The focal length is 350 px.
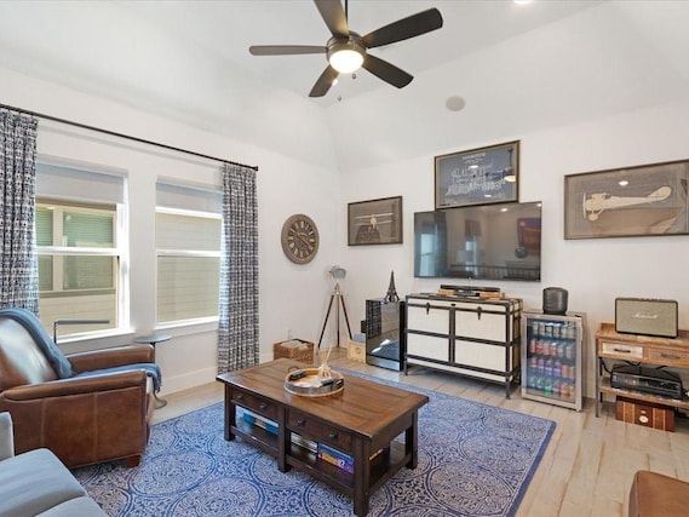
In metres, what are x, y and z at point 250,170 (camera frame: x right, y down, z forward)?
(-1.12, -1.05, 4.19)

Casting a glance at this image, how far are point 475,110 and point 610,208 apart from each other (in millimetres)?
1658

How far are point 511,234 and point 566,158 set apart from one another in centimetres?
92

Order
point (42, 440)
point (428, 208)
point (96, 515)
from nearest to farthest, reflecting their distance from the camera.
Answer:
1. point (96, 515)
2. point (42, 440)
3. point (428, 208)

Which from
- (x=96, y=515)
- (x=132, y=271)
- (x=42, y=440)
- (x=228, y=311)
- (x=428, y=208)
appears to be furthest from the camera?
(x=428, y=208)

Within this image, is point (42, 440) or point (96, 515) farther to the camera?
point (42, 440)

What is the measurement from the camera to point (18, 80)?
266 centimetres

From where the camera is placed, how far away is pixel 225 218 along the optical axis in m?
3.92

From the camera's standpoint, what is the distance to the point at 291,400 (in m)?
2.19

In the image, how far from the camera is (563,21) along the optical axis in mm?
2878

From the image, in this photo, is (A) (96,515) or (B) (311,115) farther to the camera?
(B) (311,115)

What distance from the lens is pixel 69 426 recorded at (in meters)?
2.08

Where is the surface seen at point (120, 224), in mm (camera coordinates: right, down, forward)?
(-2127, -321, 3332)

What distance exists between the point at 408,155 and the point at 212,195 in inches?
101

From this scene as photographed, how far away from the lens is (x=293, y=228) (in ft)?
15.8

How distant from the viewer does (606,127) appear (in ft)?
11.3

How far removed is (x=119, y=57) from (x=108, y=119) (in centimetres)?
53

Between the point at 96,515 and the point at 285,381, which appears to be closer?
the point at 96,515

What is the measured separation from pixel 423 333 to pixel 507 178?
6.52 feet

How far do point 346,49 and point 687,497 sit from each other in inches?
104

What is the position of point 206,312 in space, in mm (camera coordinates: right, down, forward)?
(-1606, 635, 4094)

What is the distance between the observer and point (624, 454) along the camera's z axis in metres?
2.47

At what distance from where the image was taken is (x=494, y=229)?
3998mm
